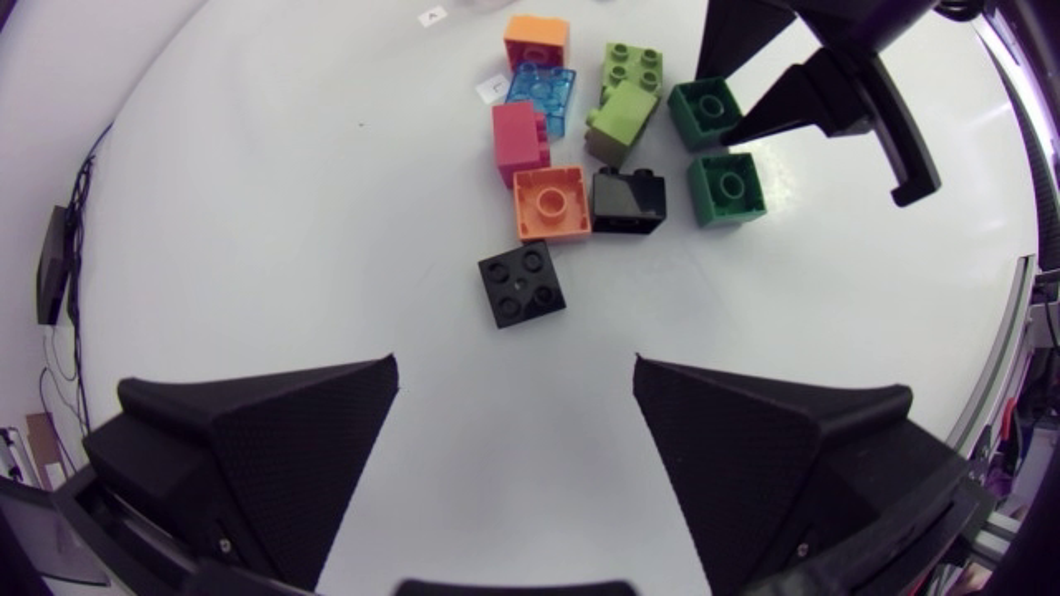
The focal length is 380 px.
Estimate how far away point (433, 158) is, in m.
0.196
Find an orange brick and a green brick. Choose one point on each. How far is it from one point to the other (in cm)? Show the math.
Orange brick: at (550, 189), depth ≈ 16.3 cm
Green brick: at (704, 110), depth ≈ 15.9 cm
Gap across the image ≈ 9.1 cm
Depth gap = 16.3 − 15.9 = 0.4 cm
Straight-line distance = √(gap across the image² + depth gap²) = √(9.1² + 0.4²) = 9.1 cm
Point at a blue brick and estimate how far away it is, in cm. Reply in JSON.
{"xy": [542, 85], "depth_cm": 17.4}
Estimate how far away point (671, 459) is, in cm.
7.9
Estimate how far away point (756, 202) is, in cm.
15.4
